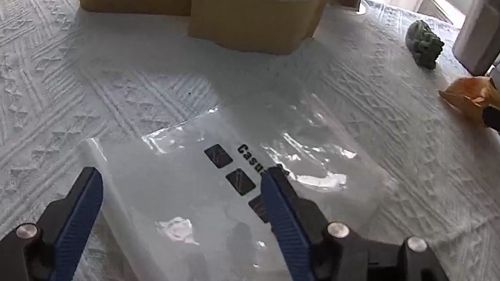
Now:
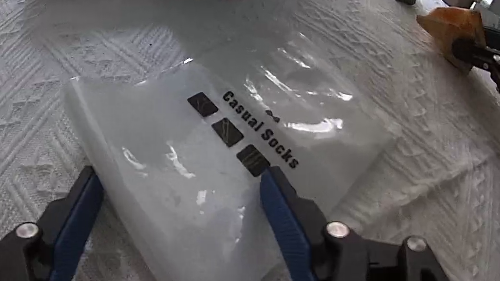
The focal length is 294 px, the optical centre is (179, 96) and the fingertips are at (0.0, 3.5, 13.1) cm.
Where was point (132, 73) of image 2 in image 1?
[170, 119]
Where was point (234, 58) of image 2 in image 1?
[251, 113]
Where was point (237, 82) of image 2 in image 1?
[252, 136]
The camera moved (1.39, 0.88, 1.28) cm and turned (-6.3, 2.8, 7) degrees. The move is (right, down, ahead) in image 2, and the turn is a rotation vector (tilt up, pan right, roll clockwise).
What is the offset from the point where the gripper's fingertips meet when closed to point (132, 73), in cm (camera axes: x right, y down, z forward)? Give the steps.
In image 1: (170, 119)
Lens distortion: small
Corrected for the turn = (170, 119) rotated by (6.3, -2.8, -7) degrees = (157, 89)
Shift in x = 157 − 132 = 25 px
Pixels from centre = 157 − 179 = -22 px
Depth = (focal length × move right − pixels from centre × move ahead) / shift = (294 × 1.39 − (-22) × 1.28) / 25 = (408.66 − (-28.16)) / 25 = 436.82 / 25 = 17.5 cm
Right of the camera = (x − centre x) × depth / focal length = (132 − 179) × 17.5 / 294 = -2.8 cm
Down from the camera = (y − centre y) × depth / focal length = (73 − 96) × 17.5 / 294 = -1.4 cm
Offset = (right, down, depth) − fingertips = (-2.8, -1.4, 17.5) − (0.0, 3.5, 13.1) = (-2.8, -4.9, 4.4) cm
Between the fingers? no
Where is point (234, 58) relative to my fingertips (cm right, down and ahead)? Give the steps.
In image 1: (251, 113)
Lens distortion: too large to triangulate
Depth by eye ≈ 17.4 cm
Right of the camera = (x − centre x) × depth / focal length = (234 − 179) × 17.4 / 294 = 3.3 cm
Down from the camera = (y − centre y) × depth / focal length = (58 − 96) × 17.4 / 294 = -2.2 cm
Offset = (right, down, depth) − fingertips = (3.3, -2.2, 17.4) − (0.0, 3.5, 13.1) = (3.3, -5.7, 4.3) cm
Between the fingers? no
